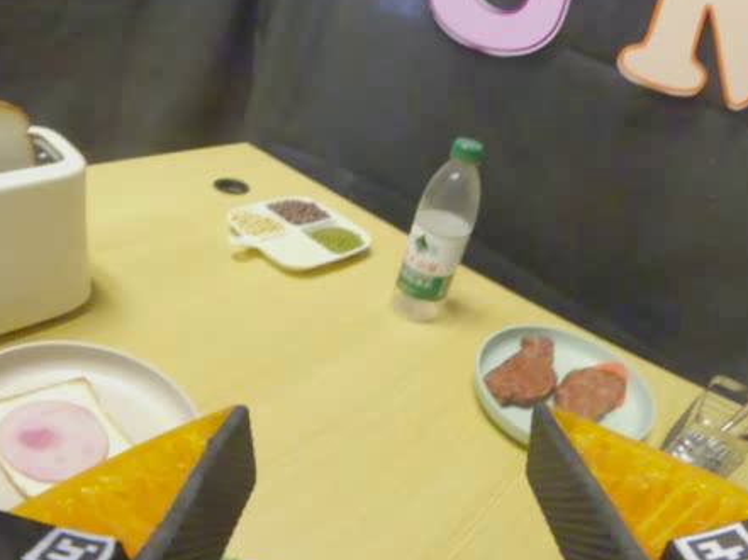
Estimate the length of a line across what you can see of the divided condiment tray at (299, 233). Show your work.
Physical span ~ 18.2 cm
Edge pixels: (229, 235), (367, 235)
Span in the image = 367 - 229 = 138 px
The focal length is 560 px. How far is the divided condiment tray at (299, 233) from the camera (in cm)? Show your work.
Distance = focal length * physical span / span in the image = 560 * 18.2 / 138 = 73.9 cm
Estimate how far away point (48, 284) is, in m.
0.407
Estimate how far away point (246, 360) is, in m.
0.477
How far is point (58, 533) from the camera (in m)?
0.063
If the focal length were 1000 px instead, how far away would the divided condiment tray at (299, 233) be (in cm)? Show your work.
Distance = focal length * physical span / span in the image = 1000 * 18.2 / 138 = 131.9 cm
